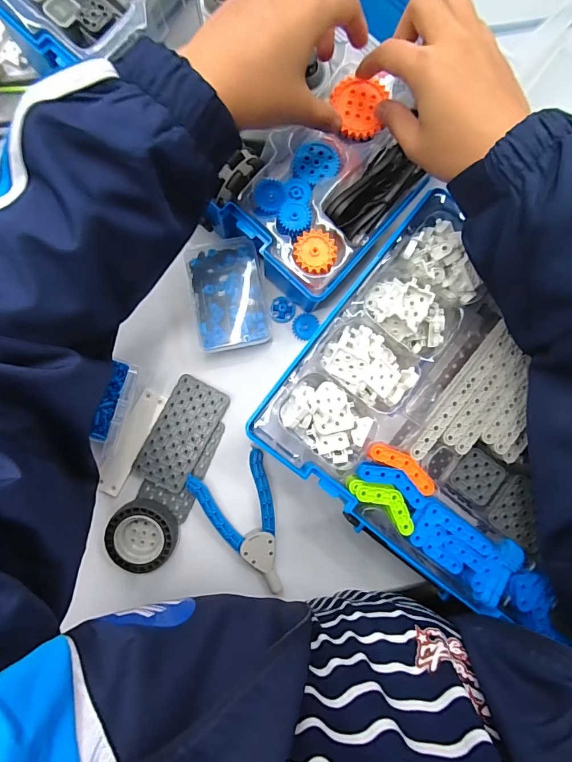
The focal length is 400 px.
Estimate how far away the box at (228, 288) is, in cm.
36.8
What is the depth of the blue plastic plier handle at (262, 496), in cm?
36.9
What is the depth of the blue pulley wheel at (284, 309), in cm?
38.1
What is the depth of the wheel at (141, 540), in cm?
35.7
